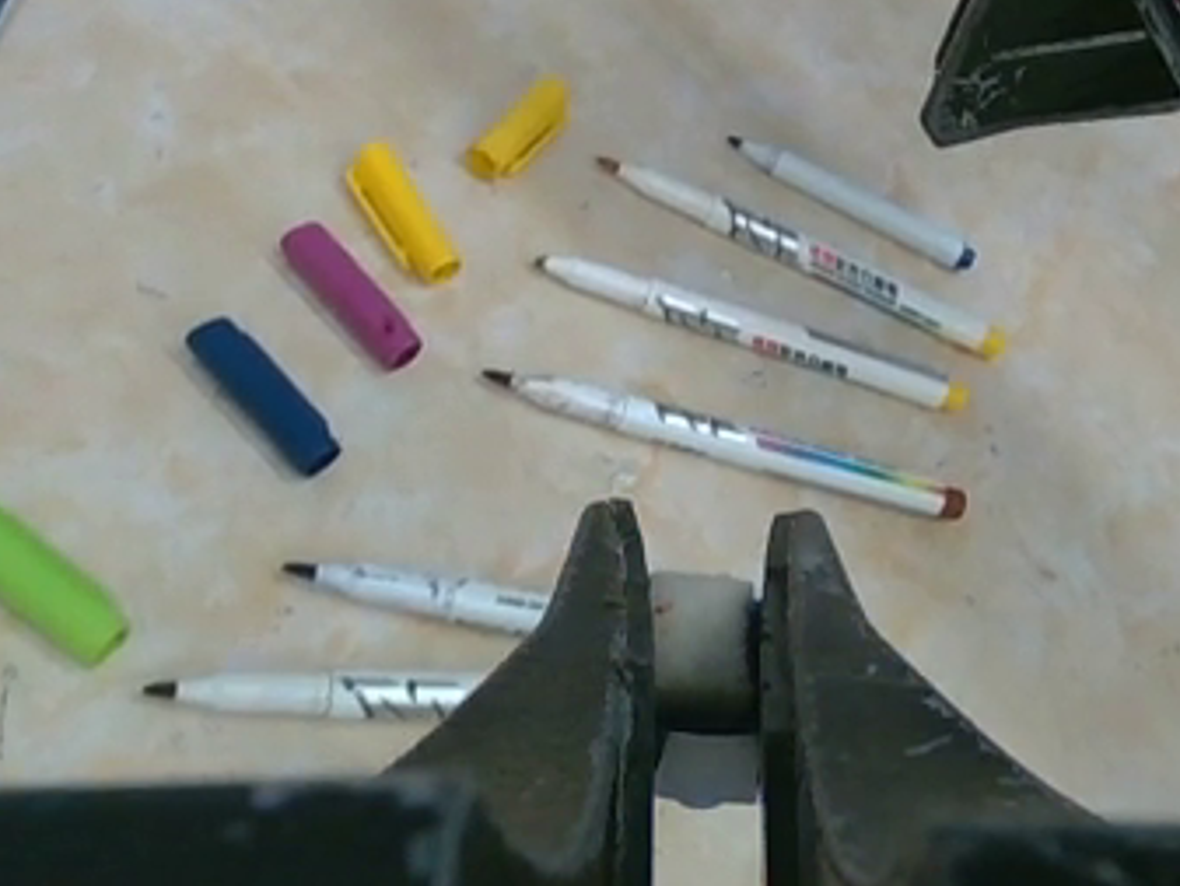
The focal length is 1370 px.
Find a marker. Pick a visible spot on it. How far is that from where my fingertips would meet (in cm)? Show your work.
Where the fingertips would meet: pixel (723, 546), depth ≈ 14.9 cm
Marker: pixel (761, 453), depth ≈ 35.7 cm
Forward = object depth - fingertip depth = 35.7 - 14.9 = 20.8 cm
Right of the fingertips ≈ 1.1 cm
Down from the fingertips ≈ 0.3 cm
Straight-line distance = √(forward² + right² + down²) = √(20.8² + 1.1² + 0.3²) = 20.8 cm
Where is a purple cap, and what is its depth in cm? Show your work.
Pixel: (320, 260)
Opposite edges: (291, 230), (410, 358)
Size in pixels = √((410 - 291)² + (358 - 230)²) = 175 px
Physical size ≈ 4.4 cm
Distance = focal length × physical size / size in pixels = 1370 × 4.4 / 175 = 34.4 cm
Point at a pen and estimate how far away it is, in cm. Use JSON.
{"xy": [716, 211], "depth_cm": 40.3}
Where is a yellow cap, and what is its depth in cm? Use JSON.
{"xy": [383, 183], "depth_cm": 35.4}
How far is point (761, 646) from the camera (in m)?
0.120
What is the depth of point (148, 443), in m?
0.297
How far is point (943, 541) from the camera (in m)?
0.376
